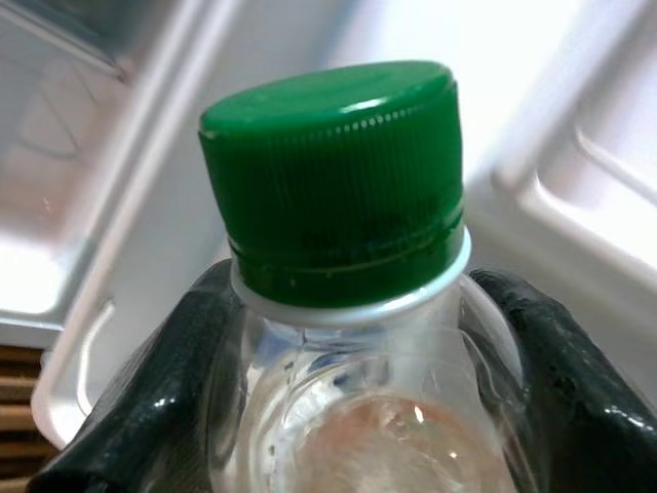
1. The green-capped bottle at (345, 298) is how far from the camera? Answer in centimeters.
Looks like 6 centimeters.
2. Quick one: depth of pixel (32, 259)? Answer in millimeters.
It's roughly 357 millimeters from the lens.
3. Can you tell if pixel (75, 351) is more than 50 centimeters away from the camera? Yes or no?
no
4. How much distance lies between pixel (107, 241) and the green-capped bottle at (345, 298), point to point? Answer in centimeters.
That's roughly 18 centimeters.
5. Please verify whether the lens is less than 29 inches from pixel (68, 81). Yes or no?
yes
